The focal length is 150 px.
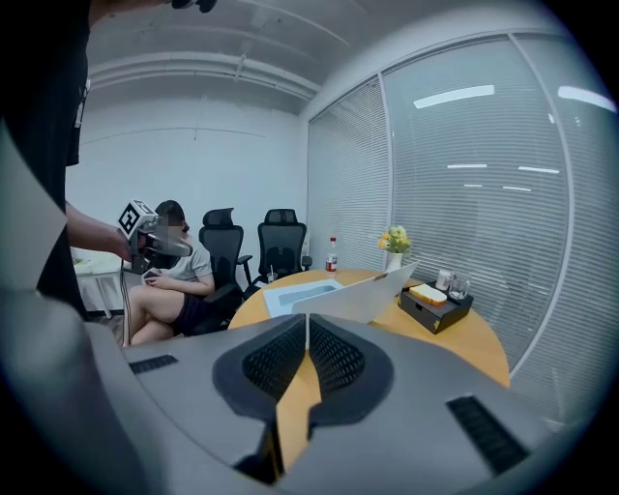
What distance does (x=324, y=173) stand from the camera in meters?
1.527

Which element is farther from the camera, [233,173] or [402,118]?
[233,173]

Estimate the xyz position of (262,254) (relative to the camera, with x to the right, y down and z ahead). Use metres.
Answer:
(-0.526, 0.138, 1.521)

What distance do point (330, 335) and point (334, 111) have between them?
6.330ft

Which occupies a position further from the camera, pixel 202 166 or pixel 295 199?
pixel 295 199

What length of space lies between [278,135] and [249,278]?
190.1 cm

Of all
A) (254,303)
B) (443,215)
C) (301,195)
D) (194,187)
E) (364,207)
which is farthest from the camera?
(301,195)

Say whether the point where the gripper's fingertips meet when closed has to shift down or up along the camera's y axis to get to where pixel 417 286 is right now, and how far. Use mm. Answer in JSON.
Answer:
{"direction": "down", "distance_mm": 139}

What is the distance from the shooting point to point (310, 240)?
1855mm

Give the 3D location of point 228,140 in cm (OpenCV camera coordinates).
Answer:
(-101.6, -124.6, 143.8)

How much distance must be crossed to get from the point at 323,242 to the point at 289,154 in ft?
4.431

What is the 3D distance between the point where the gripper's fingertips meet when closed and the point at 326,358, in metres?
0.039

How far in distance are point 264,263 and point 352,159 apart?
135.8 cm

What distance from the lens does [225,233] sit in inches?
43.80

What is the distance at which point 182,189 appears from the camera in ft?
4.130

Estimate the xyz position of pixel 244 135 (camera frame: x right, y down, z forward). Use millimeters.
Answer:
(-857, -1356, 1523)

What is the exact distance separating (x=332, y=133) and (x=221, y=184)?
1.380m

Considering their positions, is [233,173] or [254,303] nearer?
[254,303]

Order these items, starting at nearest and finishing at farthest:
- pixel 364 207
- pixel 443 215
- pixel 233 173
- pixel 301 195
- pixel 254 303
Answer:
pixel 254 303 → pixel 443 215 → pixel 364 207 → pixel 233 173 → pixel 301 195

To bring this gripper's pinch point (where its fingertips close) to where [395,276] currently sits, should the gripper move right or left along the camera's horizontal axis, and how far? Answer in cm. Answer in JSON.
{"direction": "right", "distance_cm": 18.3}

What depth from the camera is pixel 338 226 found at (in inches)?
56.66

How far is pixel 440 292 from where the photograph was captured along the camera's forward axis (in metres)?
0.463

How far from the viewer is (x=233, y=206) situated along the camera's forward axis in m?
1.600

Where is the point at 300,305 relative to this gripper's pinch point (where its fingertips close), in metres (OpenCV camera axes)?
(-0.008, 0.031, 0.078)

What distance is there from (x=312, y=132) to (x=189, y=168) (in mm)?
1558

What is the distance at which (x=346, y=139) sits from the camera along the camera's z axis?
1.212m

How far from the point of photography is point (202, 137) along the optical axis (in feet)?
4.132
